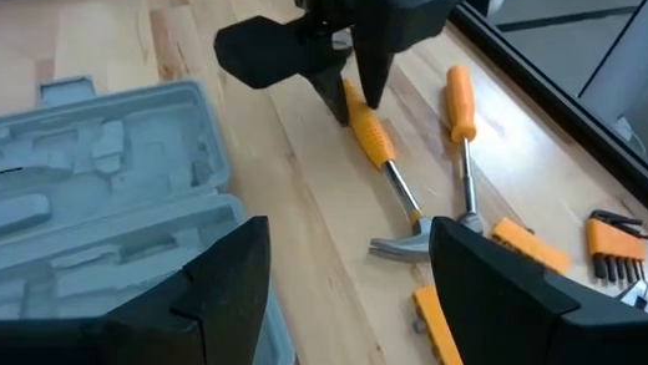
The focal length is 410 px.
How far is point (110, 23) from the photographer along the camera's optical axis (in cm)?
43.8

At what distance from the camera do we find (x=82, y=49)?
1.328 ft

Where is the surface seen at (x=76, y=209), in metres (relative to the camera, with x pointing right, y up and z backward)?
(-0.165, -0.018, -0.271)

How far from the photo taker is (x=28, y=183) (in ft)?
0.927

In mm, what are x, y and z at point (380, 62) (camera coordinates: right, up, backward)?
(44, 93, -313)

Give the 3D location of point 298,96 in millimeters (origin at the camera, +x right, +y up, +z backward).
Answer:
(-23, 80, -376)

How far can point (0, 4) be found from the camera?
451mm

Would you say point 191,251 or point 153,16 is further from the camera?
point 153,16

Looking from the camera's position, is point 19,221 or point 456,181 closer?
point 19,221

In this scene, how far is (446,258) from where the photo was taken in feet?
0.318

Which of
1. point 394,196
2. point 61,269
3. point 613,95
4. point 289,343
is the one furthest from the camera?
point 613,95

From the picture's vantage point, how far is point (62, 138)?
12.11 inches

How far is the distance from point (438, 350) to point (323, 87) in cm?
19.2

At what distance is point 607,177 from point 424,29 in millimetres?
217

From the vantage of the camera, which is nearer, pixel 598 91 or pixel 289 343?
pixel 289 343

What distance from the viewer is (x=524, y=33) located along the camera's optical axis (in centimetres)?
193.5

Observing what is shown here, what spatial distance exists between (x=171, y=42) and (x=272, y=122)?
16.3 centimetres

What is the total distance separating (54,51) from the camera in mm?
401

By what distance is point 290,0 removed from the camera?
1.603ft

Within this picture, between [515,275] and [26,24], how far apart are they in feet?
1.753

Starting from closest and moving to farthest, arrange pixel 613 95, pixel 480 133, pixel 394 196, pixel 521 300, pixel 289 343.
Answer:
1. pixel 521 300
2. pixel 289 343
3. pixel 394 196
4. pixel 480 133
5. pixel 613 95

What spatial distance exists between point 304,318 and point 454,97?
0.769 ft

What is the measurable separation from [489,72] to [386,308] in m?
0.283
